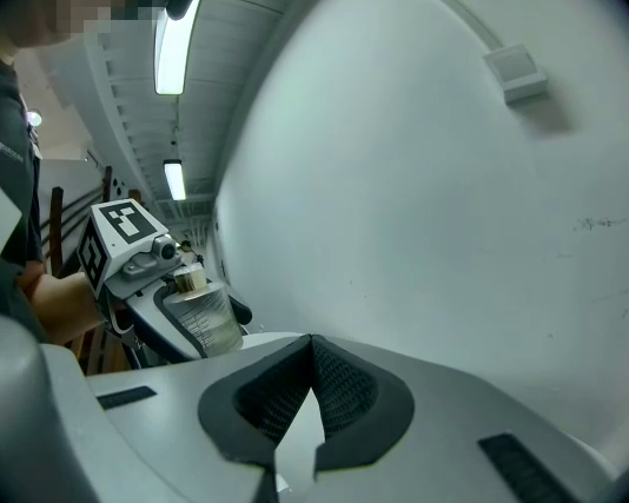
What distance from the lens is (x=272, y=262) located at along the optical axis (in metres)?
1.048

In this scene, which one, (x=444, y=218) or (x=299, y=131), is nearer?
(x=444, y=218)

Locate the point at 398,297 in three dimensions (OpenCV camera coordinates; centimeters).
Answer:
(21.6, 11.8, 42.3)

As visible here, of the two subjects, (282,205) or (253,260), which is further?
(253,260)

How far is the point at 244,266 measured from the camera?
1.658 metres

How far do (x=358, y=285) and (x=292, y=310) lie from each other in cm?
51.9

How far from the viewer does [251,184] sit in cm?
117.4

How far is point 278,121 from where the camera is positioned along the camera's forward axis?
2.501ft

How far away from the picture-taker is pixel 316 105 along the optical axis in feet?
1.762

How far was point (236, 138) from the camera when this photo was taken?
1392 millimetres

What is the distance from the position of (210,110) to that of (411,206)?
2006 millimetres

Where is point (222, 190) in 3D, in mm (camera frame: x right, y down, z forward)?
(-1242, -825, 2173)

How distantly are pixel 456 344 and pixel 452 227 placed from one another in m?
0.258

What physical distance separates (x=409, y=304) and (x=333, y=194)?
38.7 centimetres

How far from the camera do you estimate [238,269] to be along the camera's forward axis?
1921 millimetres

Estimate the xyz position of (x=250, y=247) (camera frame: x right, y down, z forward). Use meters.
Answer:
(-0.522, -0.029, 1.400)

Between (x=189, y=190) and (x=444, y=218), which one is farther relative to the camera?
(x=189, y=190)

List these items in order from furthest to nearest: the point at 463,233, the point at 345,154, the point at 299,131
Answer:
the point at 299,131, the point at 345,154, the point at 463,233

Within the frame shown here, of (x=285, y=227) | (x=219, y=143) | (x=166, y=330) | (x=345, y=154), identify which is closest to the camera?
(x=166, y=330)

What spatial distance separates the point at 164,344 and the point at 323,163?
609 millimetres

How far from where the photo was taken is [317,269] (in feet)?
2.264

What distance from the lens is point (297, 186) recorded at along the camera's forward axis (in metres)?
0.713

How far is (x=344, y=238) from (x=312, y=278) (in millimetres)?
255
